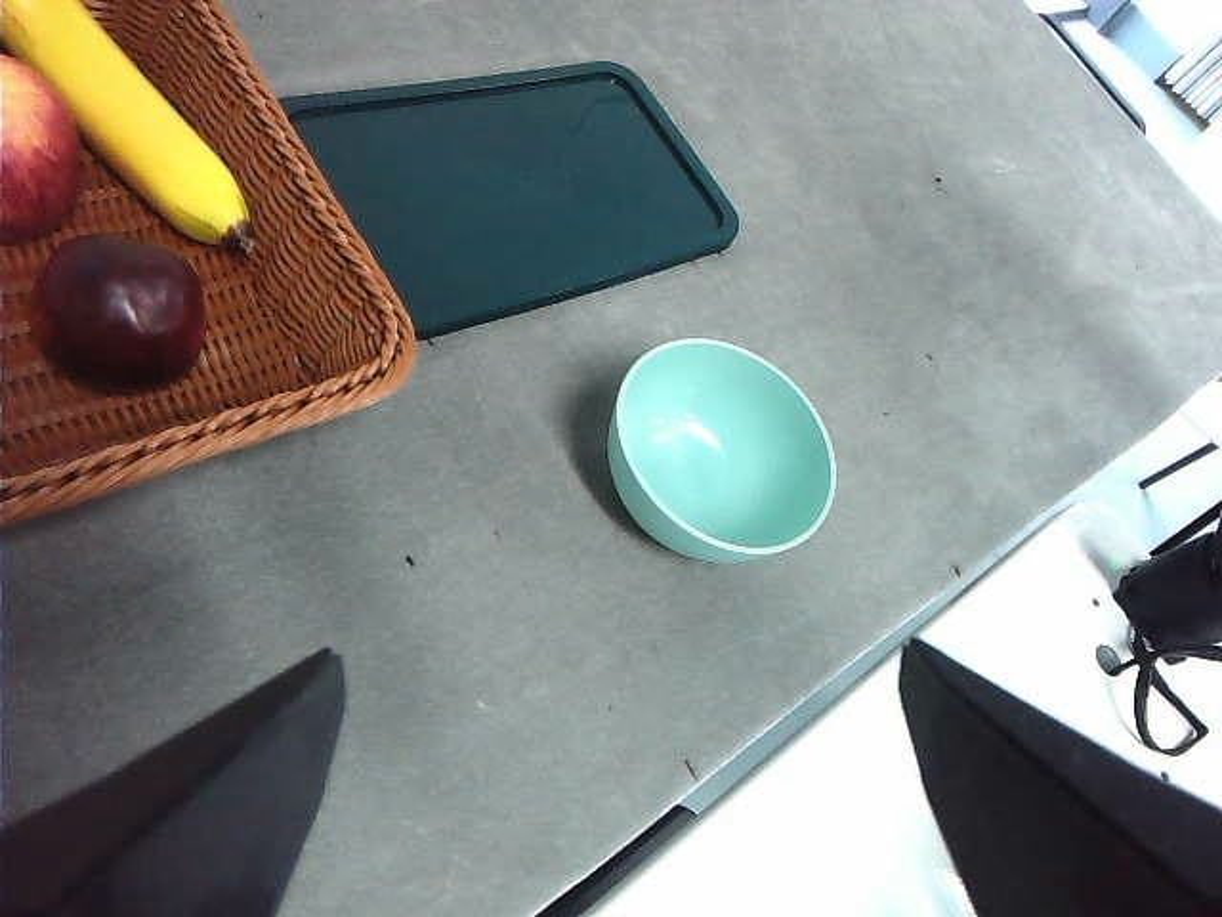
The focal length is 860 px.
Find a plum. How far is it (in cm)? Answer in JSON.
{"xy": [117, 308], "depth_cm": 32.3}
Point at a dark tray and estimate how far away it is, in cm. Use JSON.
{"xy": [503, 188], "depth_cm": 52.0}
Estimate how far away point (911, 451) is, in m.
0.553
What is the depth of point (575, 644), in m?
0.404
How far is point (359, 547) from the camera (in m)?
0.386
